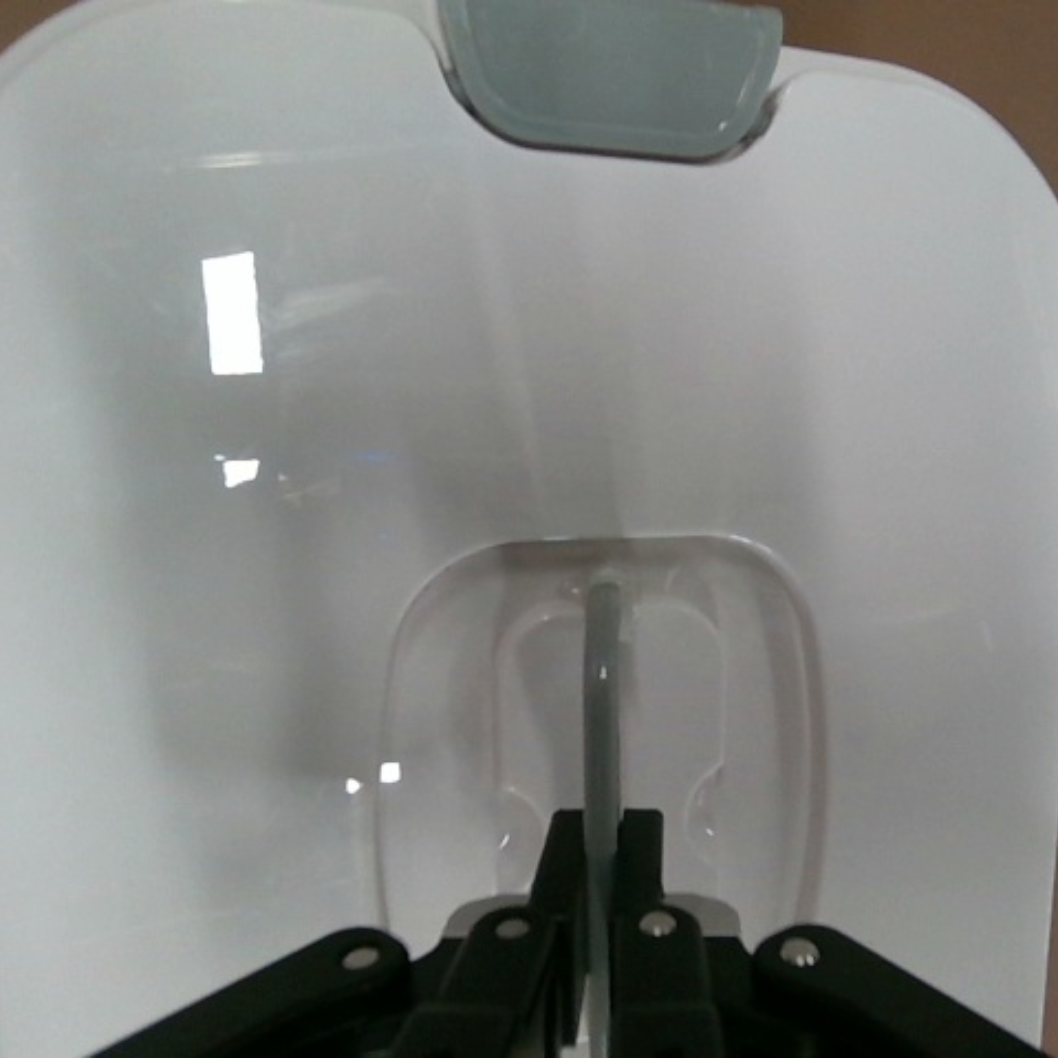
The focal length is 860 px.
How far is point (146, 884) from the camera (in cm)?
20.0
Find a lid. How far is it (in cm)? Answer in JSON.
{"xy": [276, 552], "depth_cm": 20.1}
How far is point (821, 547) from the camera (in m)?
0.233
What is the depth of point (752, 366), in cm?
22.0
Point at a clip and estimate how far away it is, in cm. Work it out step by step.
Pixel: (607, 78)
Edge pixels: (446, 81), (770, 81)
Size in pixels = 770 - 446 = 324 px
Physical size ~ 7.6 cm
Depth = focal length * physical size / size in pixels = 860 * 7.6 / 324 = 20.2 cm
